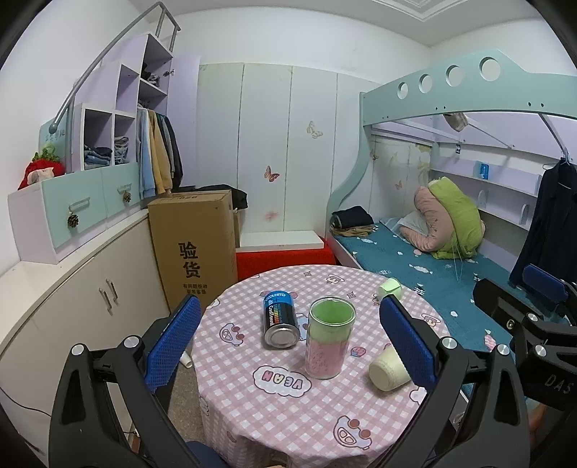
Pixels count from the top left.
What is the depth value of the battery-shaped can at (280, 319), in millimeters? roughly 379 mm
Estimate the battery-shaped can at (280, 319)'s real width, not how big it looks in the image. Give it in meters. roughly 0.063 m
